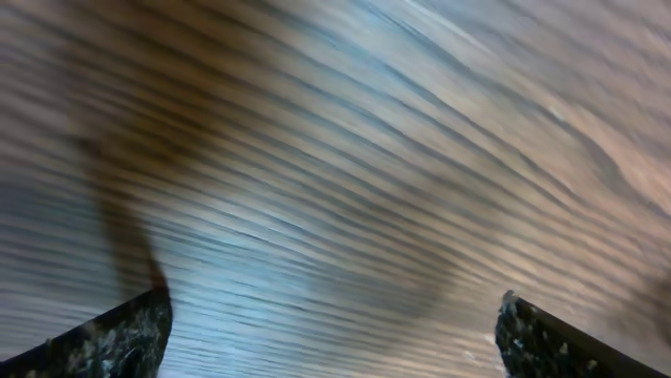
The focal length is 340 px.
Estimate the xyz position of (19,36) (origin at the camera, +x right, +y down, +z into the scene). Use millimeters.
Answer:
(-62, -30, 66)

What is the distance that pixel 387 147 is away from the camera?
0.091 m

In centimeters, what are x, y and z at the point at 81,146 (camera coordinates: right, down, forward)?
(-5.7, -1.0, 7.6)

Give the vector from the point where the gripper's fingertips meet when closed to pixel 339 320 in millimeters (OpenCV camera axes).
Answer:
(2, 9, 17)

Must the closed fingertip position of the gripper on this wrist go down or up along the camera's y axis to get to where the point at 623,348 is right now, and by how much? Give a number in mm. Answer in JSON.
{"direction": "down", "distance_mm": 39}

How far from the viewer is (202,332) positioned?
0.102m

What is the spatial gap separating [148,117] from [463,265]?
10.2cm

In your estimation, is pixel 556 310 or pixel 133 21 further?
pixel 556 310

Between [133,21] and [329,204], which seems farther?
[329,204]

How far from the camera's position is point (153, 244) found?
88 mm

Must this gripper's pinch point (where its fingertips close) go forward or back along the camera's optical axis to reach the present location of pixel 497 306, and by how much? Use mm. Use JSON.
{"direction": "forward", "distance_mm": 30}

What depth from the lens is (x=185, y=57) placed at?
7.3cm

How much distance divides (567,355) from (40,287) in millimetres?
124

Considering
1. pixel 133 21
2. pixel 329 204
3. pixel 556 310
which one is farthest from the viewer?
pixel 556 310

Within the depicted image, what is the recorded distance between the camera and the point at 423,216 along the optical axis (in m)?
0.103

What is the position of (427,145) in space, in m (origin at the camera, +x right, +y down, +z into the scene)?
(0.025, -0.012, 0.094)

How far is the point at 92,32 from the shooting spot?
0.068 meters

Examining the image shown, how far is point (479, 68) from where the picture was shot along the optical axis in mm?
88

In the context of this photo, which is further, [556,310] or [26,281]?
[556,310]

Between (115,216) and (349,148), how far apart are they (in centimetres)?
6.1

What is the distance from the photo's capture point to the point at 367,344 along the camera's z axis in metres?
0.119

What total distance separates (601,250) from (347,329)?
0.098m

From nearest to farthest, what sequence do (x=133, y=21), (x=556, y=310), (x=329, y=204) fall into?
(x=133, y=21) → (x=329, y=204) → (x=556, y=310)

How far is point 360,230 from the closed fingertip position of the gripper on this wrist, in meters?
0.024

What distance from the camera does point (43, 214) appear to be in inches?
3.15

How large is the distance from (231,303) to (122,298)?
0.029 metres

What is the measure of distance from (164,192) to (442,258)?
85mm
